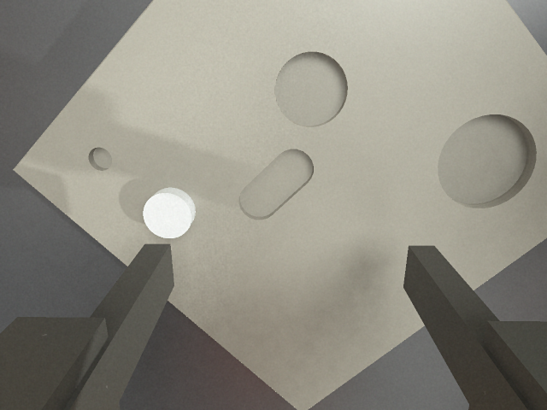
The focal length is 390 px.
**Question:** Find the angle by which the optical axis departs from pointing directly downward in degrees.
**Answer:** 19°

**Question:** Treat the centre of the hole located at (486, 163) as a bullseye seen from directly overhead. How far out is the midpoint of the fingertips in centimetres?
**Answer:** 7.8 cm

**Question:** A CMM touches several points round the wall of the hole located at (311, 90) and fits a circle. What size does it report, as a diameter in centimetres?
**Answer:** 2.6 cm

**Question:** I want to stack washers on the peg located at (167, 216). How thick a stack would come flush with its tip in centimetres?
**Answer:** 0.7 cm

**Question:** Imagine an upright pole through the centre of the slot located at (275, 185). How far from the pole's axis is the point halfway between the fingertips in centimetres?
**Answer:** 2.0 cm

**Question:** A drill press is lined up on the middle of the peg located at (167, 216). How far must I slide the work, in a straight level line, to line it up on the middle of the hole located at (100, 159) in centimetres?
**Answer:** 3.3 cm

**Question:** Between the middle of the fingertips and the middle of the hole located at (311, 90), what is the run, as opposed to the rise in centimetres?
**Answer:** 5.5 cm

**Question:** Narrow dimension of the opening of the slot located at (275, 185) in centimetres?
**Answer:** 1.5 cm

